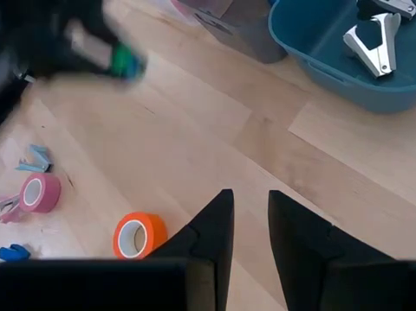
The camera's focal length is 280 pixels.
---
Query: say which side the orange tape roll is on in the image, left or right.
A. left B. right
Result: A. left
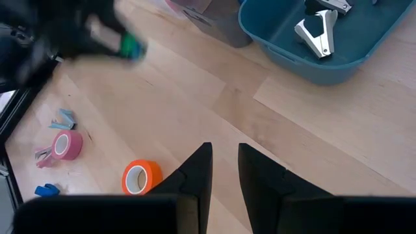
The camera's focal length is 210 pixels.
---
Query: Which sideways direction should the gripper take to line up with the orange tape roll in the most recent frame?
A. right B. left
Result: B. left
